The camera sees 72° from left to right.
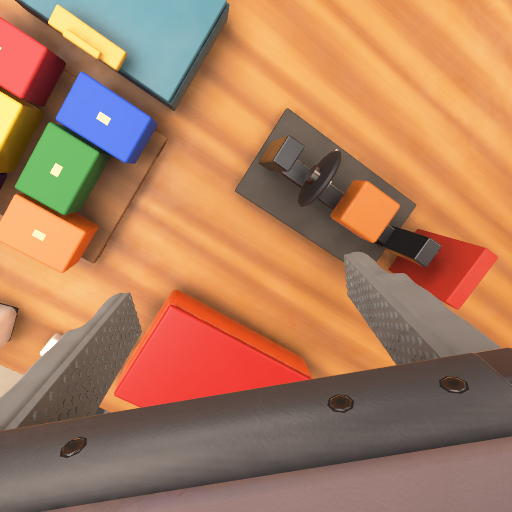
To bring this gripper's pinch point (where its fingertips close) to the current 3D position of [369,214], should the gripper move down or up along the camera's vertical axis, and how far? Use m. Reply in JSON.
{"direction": "up", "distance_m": 0.064}

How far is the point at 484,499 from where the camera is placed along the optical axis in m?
0.044

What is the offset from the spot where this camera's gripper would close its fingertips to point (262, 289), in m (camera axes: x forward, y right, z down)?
(0.306, 0.017, 0.027)

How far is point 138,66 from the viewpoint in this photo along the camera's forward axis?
36.3 centimetres

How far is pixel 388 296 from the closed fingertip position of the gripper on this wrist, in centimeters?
8.1

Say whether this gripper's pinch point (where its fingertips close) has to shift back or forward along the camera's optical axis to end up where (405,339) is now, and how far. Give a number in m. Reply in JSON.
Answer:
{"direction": "back", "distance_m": 0.074}

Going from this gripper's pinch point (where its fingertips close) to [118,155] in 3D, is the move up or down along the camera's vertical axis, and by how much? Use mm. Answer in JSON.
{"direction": "up", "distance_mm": 124}

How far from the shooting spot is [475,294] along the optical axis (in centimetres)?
54.0

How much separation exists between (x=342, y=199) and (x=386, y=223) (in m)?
0.054

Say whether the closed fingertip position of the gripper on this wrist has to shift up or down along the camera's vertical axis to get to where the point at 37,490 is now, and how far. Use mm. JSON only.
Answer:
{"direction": "down", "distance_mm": 19}

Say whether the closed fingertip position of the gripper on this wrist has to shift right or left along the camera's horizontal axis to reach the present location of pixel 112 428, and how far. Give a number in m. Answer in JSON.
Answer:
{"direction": "left", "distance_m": 0.020}

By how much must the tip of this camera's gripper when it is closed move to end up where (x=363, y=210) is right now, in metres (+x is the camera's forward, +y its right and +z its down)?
(0.185, 0.121, -0.068)

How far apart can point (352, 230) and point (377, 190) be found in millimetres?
49

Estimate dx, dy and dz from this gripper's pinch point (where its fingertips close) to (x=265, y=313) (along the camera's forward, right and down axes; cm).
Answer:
(31.5, 2.2, 6.2)

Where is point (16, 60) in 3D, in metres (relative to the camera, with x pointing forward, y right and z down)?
(0.333, -0.226, -0.185)

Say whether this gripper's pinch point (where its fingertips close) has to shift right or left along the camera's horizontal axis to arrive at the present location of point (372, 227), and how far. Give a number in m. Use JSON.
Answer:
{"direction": "right", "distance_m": 0.132}

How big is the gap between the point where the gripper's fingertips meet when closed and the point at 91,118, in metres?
0.279

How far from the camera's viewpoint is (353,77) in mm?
440

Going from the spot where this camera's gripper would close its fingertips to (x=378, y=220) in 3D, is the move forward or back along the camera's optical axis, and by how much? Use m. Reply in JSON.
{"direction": "forward", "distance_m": 0.190}

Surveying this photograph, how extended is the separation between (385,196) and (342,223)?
52 mm
